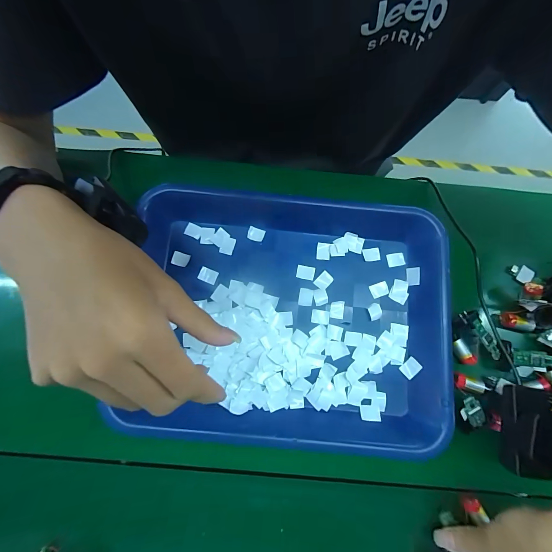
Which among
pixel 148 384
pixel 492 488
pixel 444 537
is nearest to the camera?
pixel 148 384

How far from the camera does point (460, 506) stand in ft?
0.924

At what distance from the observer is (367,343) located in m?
0.309

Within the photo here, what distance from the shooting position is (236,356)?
298 millimetres

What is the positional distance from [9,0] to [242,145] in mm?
220

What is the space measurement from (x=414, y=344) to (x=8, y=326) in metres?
0.478

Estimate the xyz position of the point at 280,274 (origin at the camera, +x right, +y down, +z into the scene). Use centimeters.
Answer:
(0.5, -0.2, 32.2)

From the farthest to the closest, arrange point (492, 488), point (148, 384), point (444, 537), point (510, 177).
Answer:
point (510, 177)
point (492, 488)
point (444, 537)
point (148, 384)

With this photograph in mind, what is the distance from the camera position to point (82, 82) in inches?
10.58

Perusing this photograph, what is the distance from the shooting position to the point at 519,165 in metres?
1.134

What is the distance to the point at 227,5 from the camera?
280mm

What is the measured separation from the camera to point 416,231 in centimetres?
32.2

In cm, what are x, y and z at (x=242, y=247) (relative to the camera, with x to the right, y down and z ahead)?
(-3.9, -3.3, 32.7)

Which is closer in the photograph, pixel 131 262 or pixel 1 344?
pixel 131 262

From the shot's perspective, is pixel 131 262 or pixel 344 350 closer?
pixel 131 262

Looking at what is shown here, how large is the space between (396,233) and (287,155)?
0.557 feet

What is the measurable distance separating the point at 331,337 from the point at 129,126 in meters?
1.363

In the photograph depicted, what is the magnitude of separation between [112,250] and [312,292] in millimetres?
208

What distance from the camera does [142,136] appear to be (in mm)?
1213

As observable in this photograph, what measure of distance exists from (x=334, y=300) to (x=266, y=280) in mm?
81

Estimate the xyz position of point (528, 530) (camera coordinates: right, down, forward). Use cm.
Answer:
(18.1, 18.3, 20.2)

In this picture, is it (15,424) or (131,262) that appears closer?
(131,262)

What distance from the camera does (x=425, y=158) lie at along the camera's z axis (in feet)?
4.054
